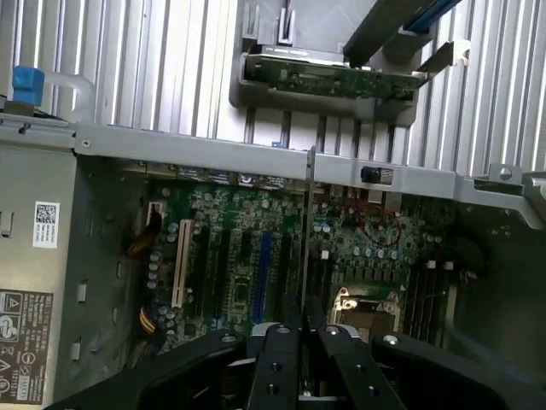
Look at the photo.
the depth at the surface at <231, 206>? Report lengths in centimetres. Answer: 34.4 cm
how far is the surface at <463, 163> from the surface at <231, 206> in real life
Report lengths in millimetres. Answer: 274 mm
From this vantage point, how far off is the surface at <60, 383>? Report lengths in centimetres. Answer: 20.2 cm
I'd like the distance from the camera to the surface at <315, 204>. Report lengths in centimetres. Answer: 35.3 cm
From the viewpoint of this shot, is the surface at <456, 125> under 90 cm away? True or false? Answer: True
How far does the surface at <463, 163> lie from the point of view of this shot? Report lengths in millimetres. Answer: 390 mm
